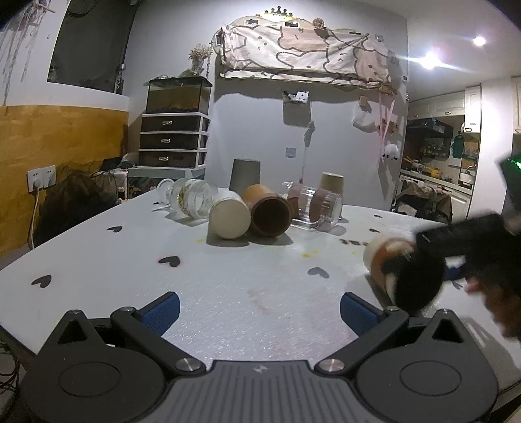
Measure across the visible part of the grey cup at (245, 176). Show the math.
Real size ≈ 6.4 cm
Edges: (231, 174), (259, 179)
Apparent size = √((259 - 231)² + (179 - 174)²) = 28 px
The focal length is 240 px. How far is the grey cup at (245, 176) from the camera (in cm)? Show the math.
Depth = focal length · real size / apparent size = 240 · 6.4 / 28 = 54.9 cm
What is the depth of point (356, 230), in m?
0.501
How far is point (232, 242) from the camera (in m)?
0.371
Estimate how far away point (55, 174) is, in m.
0.733
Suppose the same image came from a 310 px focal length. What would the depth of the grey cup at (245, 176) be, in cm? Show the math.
Depth = focal length · real size / apparent size = 310 · 6.4 / 28 = 70.9 cm
